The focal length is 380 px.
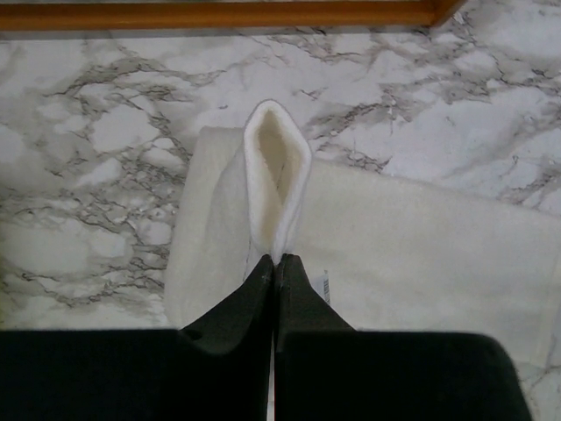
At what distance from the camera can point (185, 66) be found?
350 mm

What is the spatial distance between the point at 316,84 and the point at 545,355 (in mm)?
360

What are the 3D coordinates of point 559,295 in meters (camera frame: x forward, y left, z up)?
(0.375, -0.288, -0.087)

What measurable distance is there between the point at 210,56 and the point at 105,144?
0.405ft

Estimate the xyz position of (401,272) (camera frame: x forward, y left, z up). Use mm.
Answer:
(364, -118, -60)

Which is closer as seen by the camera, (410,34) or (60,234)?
(60,234)

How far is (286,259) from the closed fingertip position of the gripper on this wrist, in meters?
0.01

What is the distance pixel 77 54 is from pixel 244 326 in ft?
1.16

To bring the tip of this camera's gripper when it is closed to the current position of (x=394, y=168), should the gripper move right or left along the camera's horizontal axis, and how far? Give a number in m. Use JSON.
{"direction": "right", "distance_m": 0.111}

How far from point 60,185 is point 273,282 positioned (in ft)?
0.99

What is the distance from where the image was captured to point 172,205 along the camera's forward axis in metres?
0.35

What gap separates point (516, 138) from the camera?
0.37 metres

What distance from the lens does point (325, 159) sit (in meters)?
0.36

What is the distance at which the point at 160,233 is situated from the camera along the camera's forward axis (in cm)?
34.8

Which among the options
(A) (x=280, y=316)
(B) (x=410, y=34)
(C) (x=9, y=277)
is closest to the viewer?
(A) (x=280, y=316)

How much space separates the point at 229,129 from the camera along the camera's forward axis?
34.9 centimetres

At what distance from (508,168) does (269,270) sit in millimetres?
348

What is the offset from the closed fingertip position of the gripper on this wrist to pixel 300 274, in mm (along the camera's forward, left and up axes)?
(-30, -7, 0)

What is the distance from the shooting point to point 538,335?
372 mm

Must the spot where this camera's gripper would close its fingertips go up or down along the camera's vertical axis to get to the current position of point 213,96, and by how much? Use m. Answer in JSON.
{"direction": "up", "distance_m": 0.125}

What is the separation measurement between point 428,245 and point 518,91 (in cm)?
18.2

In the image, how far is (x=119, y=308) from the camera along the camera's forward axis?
346mm

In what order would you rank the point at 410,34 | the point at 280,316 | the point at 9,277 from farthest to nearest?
the point at 410,34
the point at 9,277
the point at 280,316

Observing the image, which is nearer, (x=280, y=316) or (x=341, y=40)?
(x=280, y=316)

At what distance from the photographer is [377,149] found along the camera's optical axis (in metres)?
0.36

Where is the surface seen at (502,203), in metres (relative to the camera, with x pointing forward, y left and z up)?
(0.372, -0.225, 0.007)

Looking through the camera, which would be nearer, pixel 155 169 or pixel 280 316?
pixel 280 316
